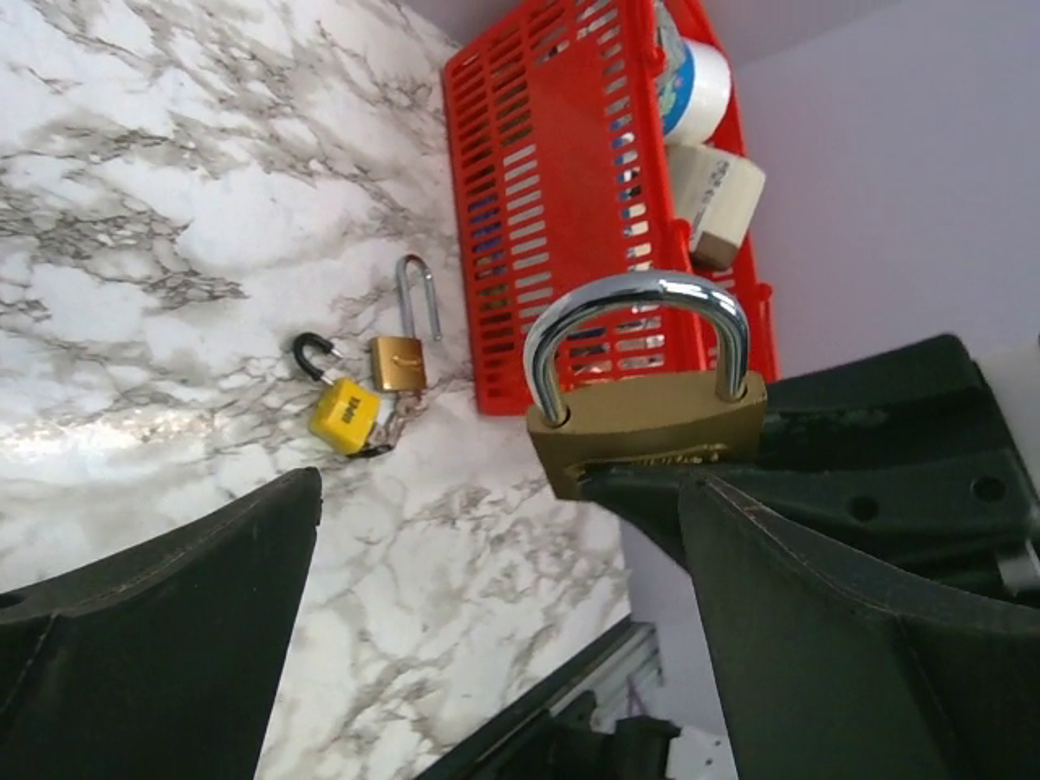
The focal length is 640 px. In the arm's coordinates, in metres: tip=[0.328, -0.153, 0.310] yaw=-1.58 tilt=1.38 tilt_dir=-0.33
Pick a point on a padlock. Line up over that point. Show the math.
Padlock: pixel (694, 415)
Going straight down, the gripper lands: left of the image
Gap right in the image ≈ 0.041 m
Gap up in the image ≈ 0.020 m
Image right, in the arm's axes = (cos(yaw), sin(yaw)) = (cos(-1.58), sin(-1.58)) = (-0.009, -1.000)
Image up, in the arm's axes = (-sin(yaw), cos(yaw)) = (1.000, -0.009)
Move = gap right × image right + gap up × image up = 0.041 × (-0.009, -1.000) + 0.020 × (1.000, -0.009) = (0.020, -0.041) m
New position = tip + move = (0.328, -0.153) + (0.020, -0.041) = (0.348, -0.194) m
Distance to move = √(0.020² + (-0.041)²) = 0.046 m
Lined up before moving (within 0.02 m)? 0.046 ≥ 0.02, so no
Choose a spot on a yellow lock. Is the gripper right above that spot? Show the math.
Yellow lock: pixel (348, 407)
Going straight down, the gripper lands: left of the image
Gap right in the image ≈ 0.189 m
Gap up in the image ≈ 0.112 m
Image right, in the arm's axes = (cos(yaw), sin(yaw)) = (cos(-1.58), sin(-1.58)) = (-0.009, -1.000)
Image up, in the arm's axes = (-sin(yaw), cos(yaw)) = (1.000, -0.009)
Move = gap right × image right + gap up × image up = 0.189 × (-0.009, -1.000) + 0.112 × (1.000, -0.009) = (0.110, -0.190) m
New position = tip + move = (0.328, -0.153) + (0.110, -0.190) = (0.438, -0.343) m
Distance to move = √(0.110² + (-0.190)²) = 0.220 m
Lined up (within 0.02 m)? 0.220 ≥ 0.02, so no
